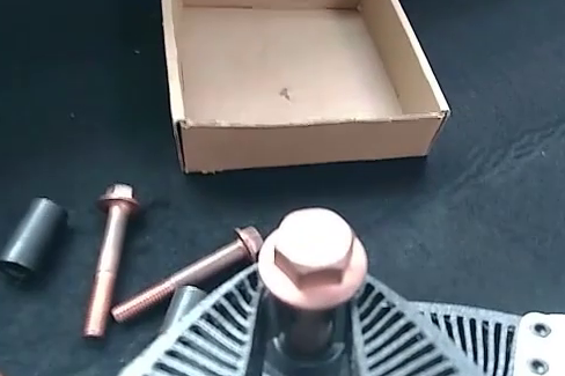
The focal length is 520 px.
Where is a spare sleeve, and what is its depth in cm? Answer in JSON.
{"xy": [34, 235], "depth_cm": 23.5}
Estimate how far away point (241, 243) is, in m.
0.259
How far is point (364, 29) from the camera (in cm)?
38.8
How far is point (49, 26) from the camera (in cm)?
31.9
